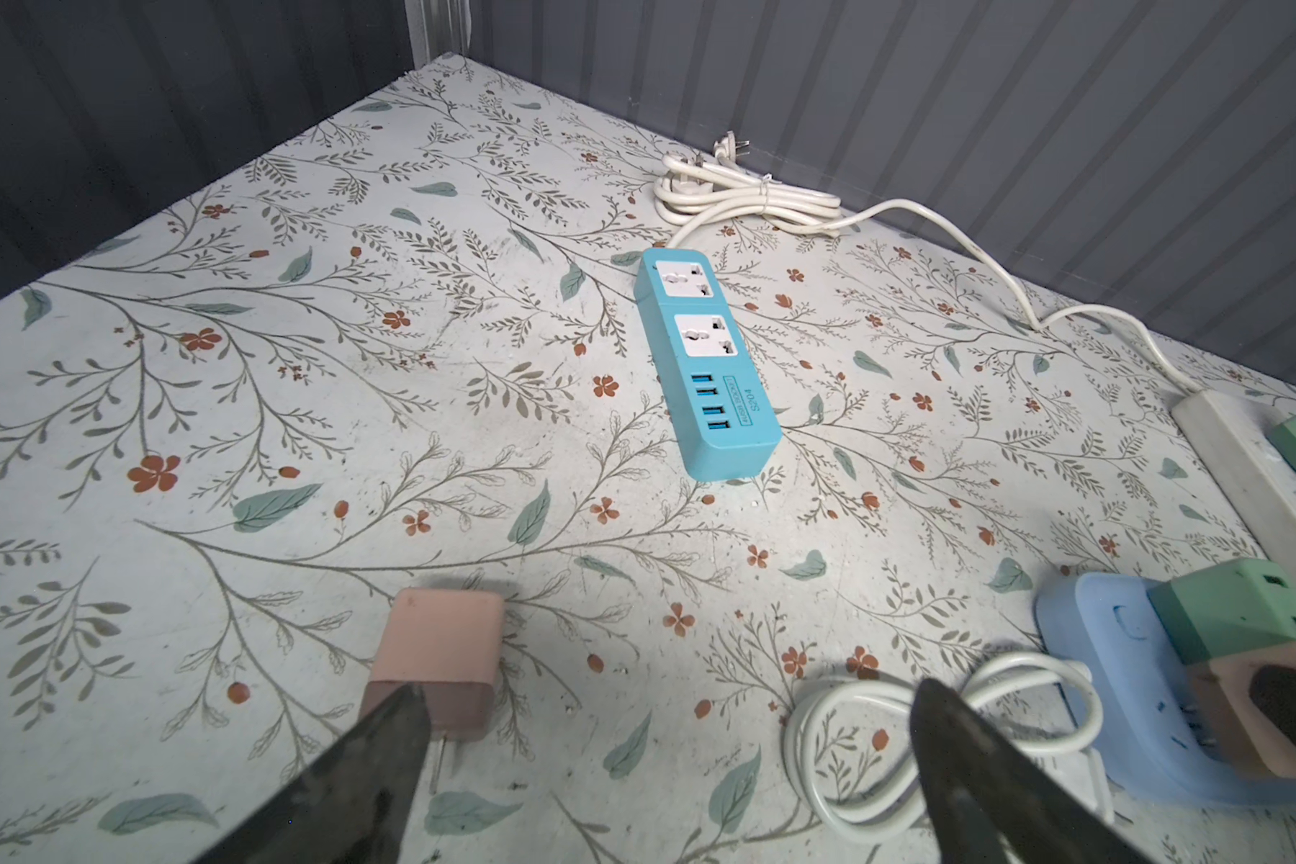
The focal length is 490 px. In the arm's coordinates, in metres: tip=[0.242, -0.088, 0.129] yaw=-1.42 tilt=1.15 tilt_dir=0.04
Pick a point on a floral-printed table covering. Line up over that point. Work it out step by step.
Floral-printed table covering: pixel (328, 397)
Spot straight below the gripper: (590, 778)
Gap right in the picture ~ -0.149 m
Gap up in the picture ~ 0.152 m
Picture right, in the arm's axes = (cos(yaw), sin(yaw)) = (cos(-1.42), sin(-1.42)) = (0.150, -0.989)
Picture up, in the arm's axes = (-sin(yaw), cos(yaw)) = (0.989, 0.150)
Move = gap right * picture right + gap up * picture up = -0.149 * (0.150, -0.989) + 0.152 * (0.989, 0.150) = (0.128, 0.170) m
New position = tip + move = (0.242, -0.088) + (0.128, 0.170) = (0.370, 0.082) m
Length of the move = sqrt(0.128**2 + 0.170**2) = 0.213 m
Lined up to begin with (within 0.02 m)? 0.213 >= 0.02, so no
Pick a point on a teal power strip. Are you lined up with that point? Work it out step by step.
Teal power strip: pixel (727, 427)
Spot straight below the gripper: (590, 778)
Gap right in the picture ~ 0.057 m
Gap up in the picture ~ 0.146 m
Picture right, in the arm's axes = (cos(yaw), sin(yaw)) = (cos(-1.42), sin(-1.42)) = (0.150, -0.989)
Picture up, in the arm's axes = (-sin(yaw), cos(yaw)) = (0.989, 0.150)
Move = gap right * picture right + gap up * picture up = 0.057 * (0.150, -0.989) + 0.146 * (0.989, 0.150) = (0.153, -0.034) m
New position = tip + move = (0.242, -0.088) + (0.153, -0.034) = (0.395, -0.122) m
Length of the move = sqrt(0.153**2 + (-0.034)**2) = 0.157 m
Lined up (within 0.02 m)? 0.157 >= 0.02, so no
